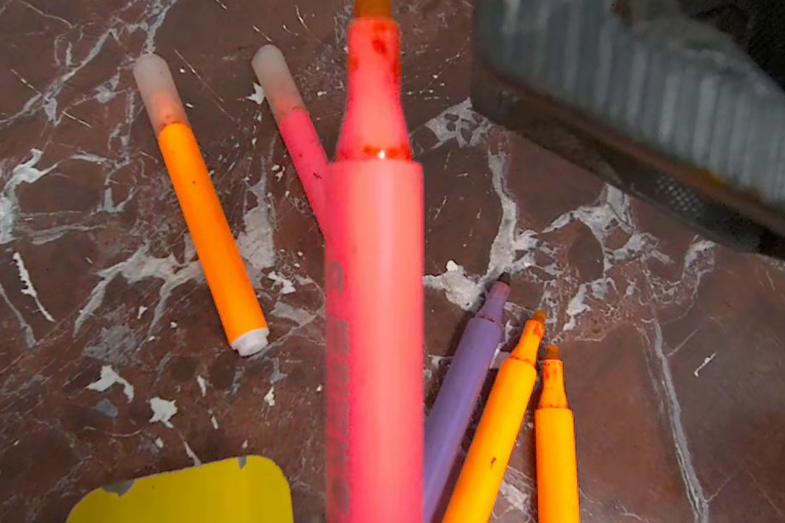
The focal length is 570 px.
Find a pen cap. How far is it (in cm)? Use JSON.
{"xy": [153, 75], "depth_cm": 25.6}
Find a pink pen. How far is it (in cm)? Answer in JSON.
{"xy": [373, 178], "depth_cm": 8.1}
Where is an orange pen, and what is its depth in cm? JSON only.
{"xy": [186, 167], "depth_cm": 24.3}
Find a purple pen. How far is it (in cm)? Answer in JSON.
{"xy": [480, 341], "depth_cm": 23.8}
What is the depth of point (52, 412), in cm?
21.4
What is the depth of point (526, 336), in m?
0.245
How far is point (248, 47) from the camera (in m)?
0.285
